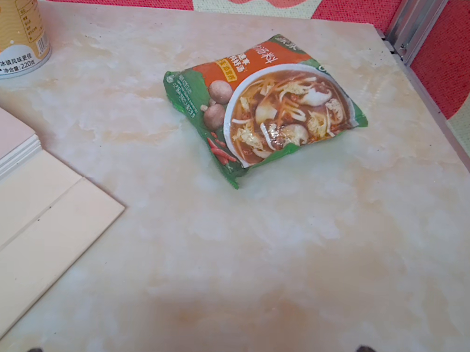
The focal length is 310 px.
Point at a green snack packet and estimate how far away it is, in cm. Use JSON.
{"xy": [264, 103], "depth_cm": 21.3}
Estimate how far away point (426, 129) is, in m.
0.273
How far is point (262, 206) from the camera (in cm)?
21.1
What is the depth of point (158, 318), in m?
0.165
